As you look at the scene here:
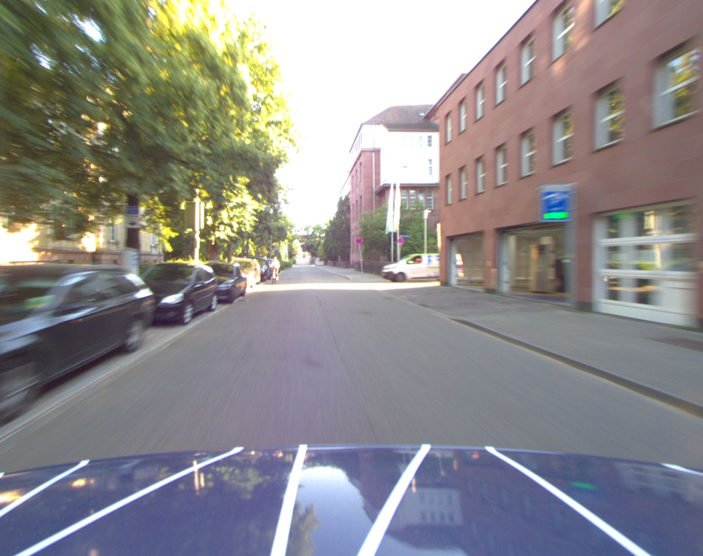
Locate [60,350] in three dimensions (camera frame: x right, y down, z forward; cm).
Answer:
(-337, 83, 380)

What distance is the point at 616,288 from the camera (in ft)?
34.4

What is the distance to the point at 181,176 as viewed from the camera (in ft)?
36.6

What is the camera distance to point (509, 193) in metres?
13.4

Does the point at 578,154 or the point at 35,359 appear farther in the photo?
the point at 578,154

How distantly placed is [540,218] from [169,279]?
33.3ft

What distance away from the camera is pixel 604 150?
9.83 metres

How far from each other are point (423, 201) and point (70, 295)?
144ft

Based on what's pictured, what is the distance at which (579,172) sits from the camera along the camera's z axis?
405 inches

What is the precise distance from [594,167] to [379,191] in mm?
33707

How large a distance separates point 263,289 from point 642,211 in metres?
16.0

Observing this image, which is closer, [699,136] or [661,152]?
[699,136]

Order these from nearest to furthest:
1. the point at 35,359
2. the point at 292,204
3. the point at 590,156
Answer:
the point at 35,359
the point at 590,156
the point at 292,204

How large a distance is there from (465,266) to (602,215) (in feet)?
32.6

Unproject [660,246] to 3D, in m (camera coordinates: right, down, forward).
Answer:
(6.32, -0.68, 8.55)

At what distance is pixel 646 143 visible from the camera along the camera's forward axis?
853cm

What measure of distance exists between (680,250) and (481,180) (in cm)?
837

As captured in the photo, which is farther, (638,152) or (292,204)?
(292,204)

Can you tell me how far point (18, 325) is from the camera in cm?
348

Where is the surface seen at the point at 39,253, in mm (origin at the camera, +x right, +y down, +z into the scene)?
(-22331, -1718, 23016)

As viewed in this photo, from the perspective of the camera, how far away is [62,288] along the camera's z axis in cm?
416

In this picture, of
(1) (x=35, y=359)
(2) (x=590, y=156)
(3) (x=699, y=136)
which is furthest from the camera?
(2) (x=590, y=156)

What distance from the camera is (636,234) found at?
10497 millimetres
